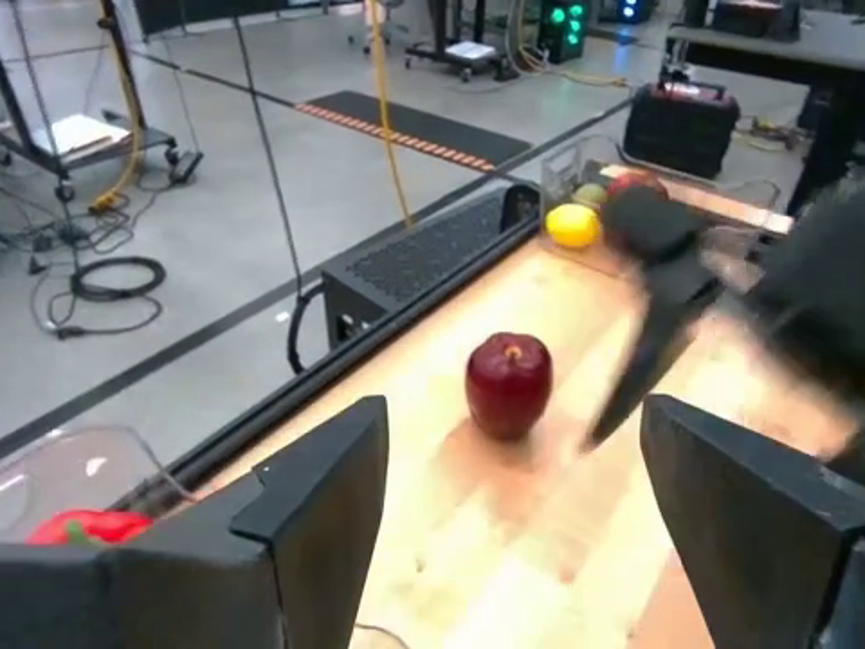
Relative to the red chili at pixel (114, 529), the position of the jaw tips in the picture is higher.
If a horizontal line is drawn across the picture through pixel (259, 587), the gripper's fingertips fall above it.
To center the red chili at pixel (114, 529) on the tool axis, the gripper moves 19.6 centimetres to the left and 15.0 centimetres down.
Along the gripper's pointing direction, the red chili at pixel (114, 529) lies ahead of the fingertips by 15.8 centimetres.
